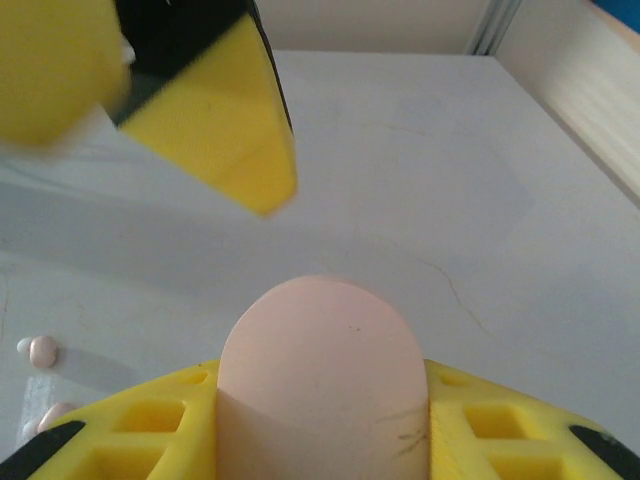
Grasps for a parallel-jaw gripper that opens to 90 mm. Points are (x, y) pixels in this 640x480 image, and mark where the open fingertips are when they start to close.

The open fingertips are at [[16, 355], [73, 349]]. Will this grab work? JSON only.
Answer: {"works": true}

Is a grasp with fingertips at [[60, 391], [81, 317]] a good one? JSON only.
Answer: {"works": false, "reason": "misses"}

